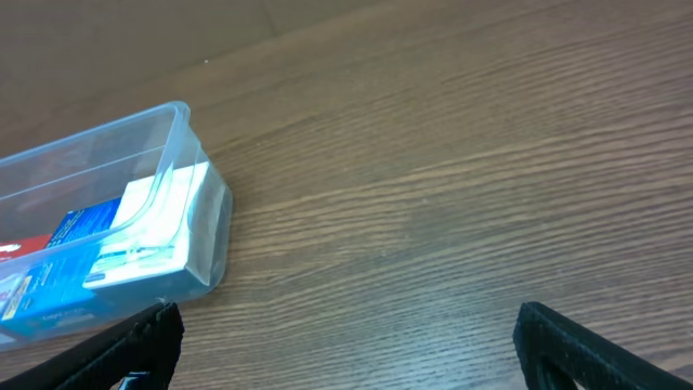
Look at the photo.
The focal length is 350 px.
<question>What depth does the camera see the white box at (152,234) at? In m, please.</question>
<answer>0.265</answer>
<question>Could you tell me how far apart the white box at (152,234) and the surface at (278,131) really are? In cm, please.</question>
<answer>17.8</answer>
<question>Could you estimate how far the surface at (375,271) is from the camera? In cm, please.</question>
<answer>24.8</answer>
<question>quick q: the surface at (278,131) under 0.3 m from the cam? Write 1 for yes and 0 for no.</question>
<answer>0</answer>
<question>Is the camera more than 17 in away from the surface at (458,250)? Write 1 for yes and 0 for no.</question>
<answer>0</answer>
